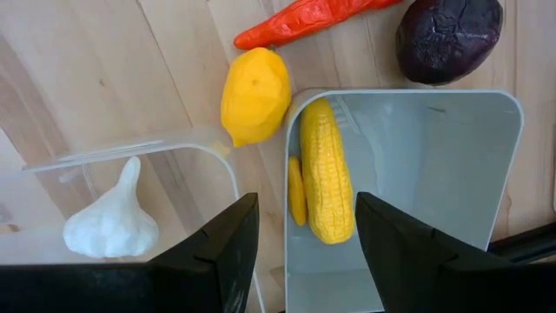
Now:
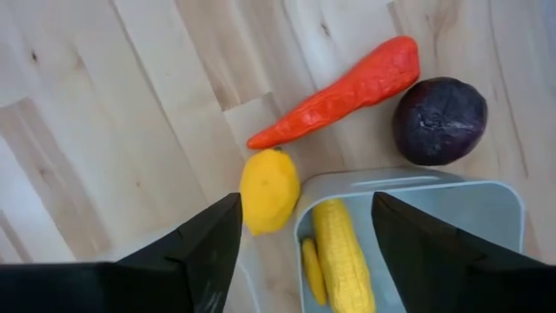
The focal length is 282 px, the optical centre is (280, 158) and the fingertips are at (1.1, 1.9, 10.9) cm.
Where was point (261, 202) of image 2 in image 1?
[249, 105]
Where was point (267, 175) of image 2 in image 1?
[257, 73]
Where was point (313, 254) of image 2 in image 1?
[297, 171]
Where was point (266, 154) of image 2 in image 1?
[257, 51]
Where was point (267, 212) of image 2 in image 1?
[253, 117]
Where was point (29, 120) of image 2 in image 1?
out of view
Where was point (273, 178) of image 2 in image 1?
[264, 78]
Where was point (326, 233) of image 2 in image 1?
[313, 148]
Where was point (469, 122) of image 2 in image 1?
[484, 31]
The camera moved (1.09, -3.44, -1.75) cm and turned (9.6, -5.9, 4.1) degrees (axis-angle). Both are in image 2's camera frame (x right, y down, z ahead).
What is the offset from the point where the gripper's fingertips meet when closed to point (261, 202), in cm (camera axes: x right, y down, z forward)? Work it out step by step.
Same point in image 1: (249, 105)
Lens distortion: small
With the camera's turn undone = (249, 105) rotated by (-9.6, 5.9, -4.1) degrees = (277, 154)
Parallax in y = 154 − 202 = -48 px
Pixels from centre = 154 − 158 = -4 px
Depth = (focal length × move down − pixels from centre × move ahead) ÷ parallax = (282 × (-3.44) − (-4) × (-1.75)) ÷ (-48) = (-970.08 − 7) ÷ (-48) = -977.08 ÷ (-48) = 20.4 cm
Right of the camera = (x − centre x) × depth ÷ focal length = (261 − 280) × 20.4 ÷ 282 = -1.4 cm
Down from the camera = (y − centre y) × depth ÷ focal length = (202 − 158) × 20.4 ÷ 282 = 3.2 cm
Offset = (right, down, depth) − fingertips = (-1.4, 3.2, 20.4) − (1.1, 1.9, 10.9) = (-2.5, 1.3, 9.5) cm
Is that point where the fingertips would close? no
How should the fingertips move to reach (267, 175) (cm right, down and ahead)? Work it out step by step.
Same point in image 1: (257, 73)
Lens distortion: small
With the camera's turn undone = (257, 73) rotated by (-9.6, 5.9, -4.1) degrees = (282, 123)
Parallax in y = 123 − 175 = -52 px
Pixels from centre = 123 − 158 = -35 px
Depth = (focal length × move down − pixels from centre × move ahead) ÷ parallax = (282 × (-3.44) − (-35) × (-1.75)) ÷ (-52) = (-970.08 − 61.25) ÷ (-52) = -1031.33 ÷ (-52) = 19.8 cm
Right of the camera = (x − centre x) × depth ÷ focal length = (267 − 280) × 19.8 ÷ 282 = -0.9 cm
Down from the camera = (y − centre y) × depth ÷ focal length = (175 − 158) × 19.8 ÷ 282 = 1.2 cm
Offset = (right, down, depth) − fingertips = (-0.9, 1.2, 19.8) − (1.1, 1.9, 10.9) = (-2.0, -0.7, 8.9) cm
Is that point where the fingertips would close? no
